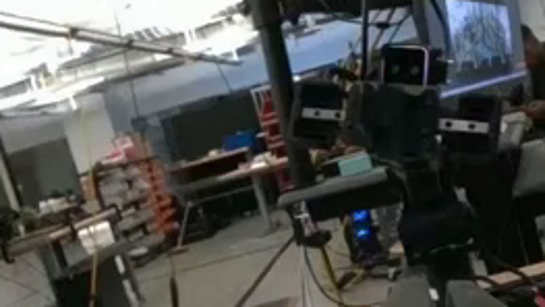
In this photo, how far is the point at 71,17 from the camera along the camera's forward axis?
436.6cm

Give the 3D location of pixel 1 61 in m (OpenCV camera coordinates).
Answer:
(-1.602, -0.546, 4.352)

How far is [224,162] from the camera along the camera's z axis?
14.088 feet

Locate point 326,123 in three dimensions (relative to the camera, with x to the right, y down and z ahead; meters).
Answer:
(0.049, -0.026, 0.596)

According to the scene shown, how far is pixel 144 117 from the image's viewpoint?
14.195ft

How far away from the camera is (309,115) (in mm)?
598

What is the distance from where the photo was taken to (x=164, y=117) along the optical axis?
169.81 inches

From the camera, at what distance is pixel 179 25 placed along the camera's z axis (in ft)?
14.366

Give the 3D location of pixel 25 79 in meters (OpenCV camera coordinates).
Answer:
(-1.474, -0.440, 4.386)

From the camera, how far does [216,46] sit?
4.403m

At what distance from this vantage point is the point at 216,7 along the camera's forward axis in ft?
14.224

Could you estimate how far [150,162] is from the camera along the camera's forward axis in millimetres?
4272

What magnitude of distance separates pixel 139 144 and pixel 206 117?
1.424 feet
